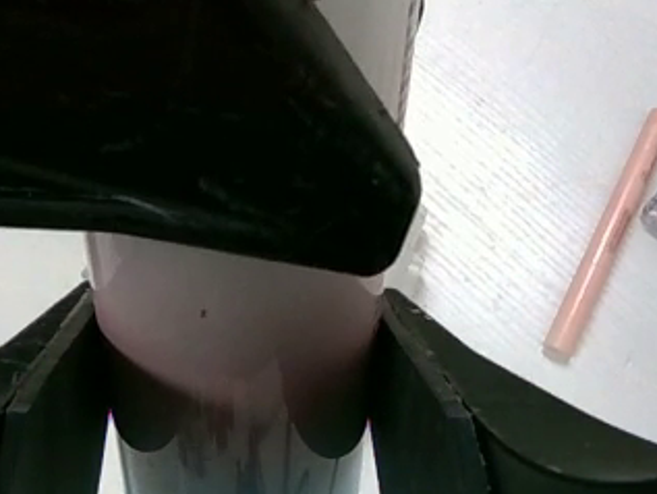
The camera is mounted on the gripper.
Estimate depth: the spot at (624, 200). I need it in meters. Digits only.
0.399
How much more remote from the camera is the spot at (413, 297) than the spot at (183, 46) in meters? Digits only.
0.340
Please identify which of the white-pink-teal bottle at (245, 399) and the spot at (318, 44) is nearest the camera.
spot at (318, 44)
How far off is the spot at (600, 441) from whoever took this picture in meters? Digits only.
0.081
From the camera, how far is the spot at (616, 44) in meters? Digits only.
0.431
